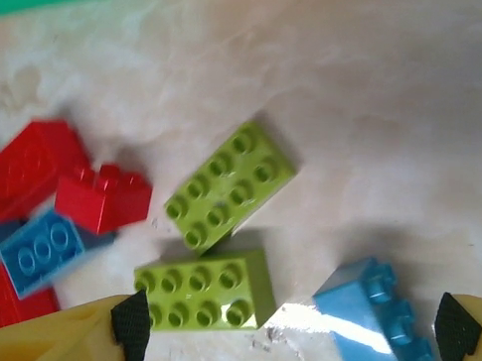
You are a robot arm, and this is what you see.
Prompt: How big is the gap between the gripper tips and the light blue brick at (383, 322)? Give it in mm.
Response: Measured from the fingertips, the light blue brick at (383, 322) is 58 mm away.

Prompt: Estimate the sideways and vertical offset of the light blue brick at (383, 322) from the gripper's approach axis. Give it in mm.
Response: In gripper coordinates, pointing the fingers straight at the light blue brick at (383, 322) calls for a shift of 33 mm to the right and 37 mm down.

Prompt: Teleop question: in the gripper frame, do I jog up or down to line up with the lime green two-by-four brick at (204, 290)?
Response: In the end effector's frame, the vertical direction toward the lime green two-by-four brick at (204, 290) is down.

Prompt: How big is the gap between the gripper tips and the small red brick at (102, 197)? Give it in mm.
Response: Measured from the fingertips, the small red brick at (102, 197) is 122 mm away.

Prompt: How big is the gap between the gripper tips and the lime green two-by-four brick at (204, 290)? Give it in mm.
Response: Measured from the fingertips, the lime green two-by-four brick at (204, 290) is 88 mm away.

